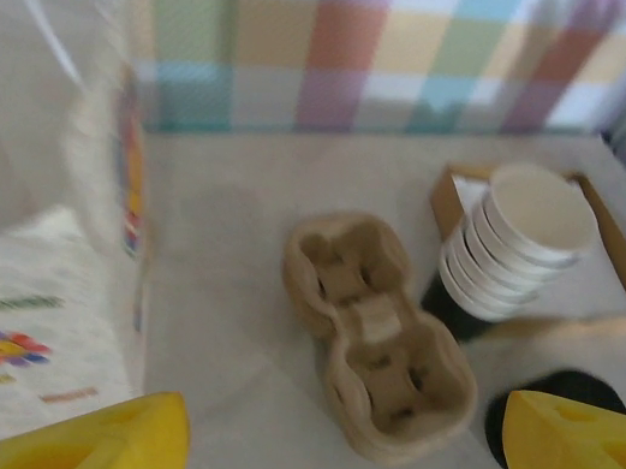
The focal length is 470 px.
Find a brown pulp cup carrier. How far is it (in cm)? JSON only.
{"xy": [400, 386], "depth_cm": 40.6}
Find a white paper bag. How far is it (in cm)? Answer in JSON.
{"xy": [55, 279], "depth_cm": 20.6}
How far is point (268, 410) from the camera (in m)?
0.41
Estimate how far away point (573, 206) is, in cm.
36.8
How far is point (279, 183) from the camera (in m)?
0.57
